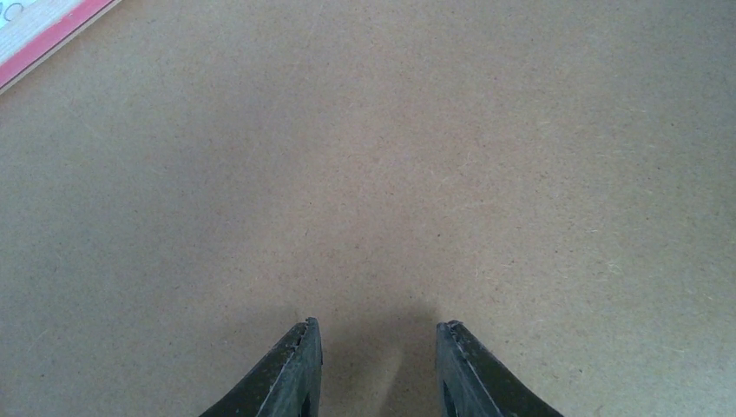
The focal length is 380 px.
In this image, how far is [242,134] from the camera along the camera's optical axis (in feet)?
0.435

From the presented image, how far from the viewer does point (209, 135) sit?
0.134 m

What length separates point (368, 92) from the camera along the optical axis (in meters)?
0.130

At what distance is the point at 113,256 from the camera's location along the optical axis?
12.9 centimetres

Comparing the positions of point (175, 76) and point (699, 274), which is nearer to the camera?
point (699, 274)

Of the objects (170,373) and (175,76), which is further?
(175,76)

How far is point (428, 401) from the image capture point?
107 millimetres

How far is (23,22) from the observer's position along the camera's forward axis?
153 millimetres

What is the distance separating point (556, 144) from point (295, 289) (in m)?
0.094

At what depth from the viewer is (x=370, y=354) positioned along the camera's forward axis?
0.366 feet

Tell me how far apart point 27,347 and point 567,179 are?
0.185 m

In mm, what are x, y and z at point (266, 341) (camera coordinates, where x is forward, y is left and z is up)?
(116, 32, -42)

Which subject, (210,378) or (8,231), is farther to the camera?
(8,231)

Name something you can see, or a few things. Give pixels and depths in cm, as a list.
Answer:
- pink rail [52,43]: 15.3 cm

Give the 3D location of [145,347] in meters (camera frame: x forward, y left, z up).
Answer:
(0.121, 0.073, -0.045)

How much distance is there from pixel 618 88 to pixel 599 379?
89mm

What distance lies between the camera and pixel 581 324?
0.349 ft

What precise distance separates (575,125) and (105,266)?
6.44 inches
